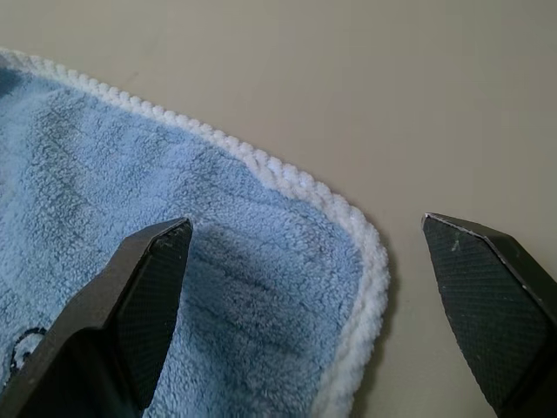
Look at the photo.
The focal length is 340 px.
Operator: Report the depth value at pixel x=238, y=152.
A) 195 millimetres
B) 320 millimetres
C) 119 millimetres
D) 526 millimetres
Robot: C
Operator: In this picture, how far from the camera is pixel x=276, y=371?
A) 128 millimetres
B) 89 millimetres
Robot: B
Operator: Quick sanity check: pixel x=151, y=122 more than 270 millimetres out from the camera?
A) Yes
B) No
Robot: B
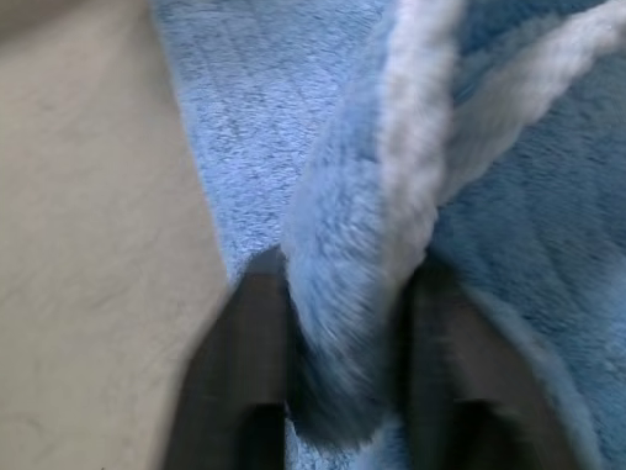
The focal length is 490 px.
Operator: Report the depth value at pixel x=110, y=19.
A) 221 millimetres
B) 61 millimetres
C) 116 millimetres
Robot: A
Operator: In this picture, how far from the camera is pixel x=532, y=94?
A) 47 millimetres
B) 80 millimetres
C) 28 millimetres
D) 16 millimetres
Robot: B
Operator: Quick sanity check: pixel x=597, y=114 more than 200 millimetres out from the camera?
A) No
B) Yes
Robot: A
